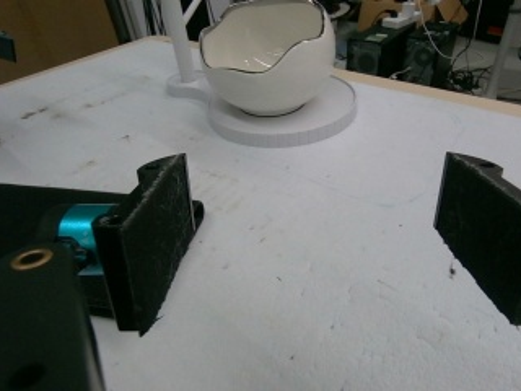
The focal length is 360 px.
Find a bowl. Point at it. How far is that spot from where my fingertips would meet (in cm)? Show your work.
Where the fingertips would meet: at (314, 215), depth ≈ 11.2 cm
Bowl: at (267, 44), depth ≈ 39.9 cm
Forward = object depth - fingertip depth = 39.9 - 11.2 = 28.7 cm
Right of the fingertips ≈ -3.0 cm
Down from the fingertips ≈ -17.6 cm
Distance = √(forward² + right² + down²) = √(28.7² + (-3.0)² + (-17.6)²) = 33.8 cm
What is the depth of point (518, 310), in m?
0.079
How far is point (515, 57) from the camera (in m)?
1.970
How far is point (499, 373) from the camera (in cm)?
17.2
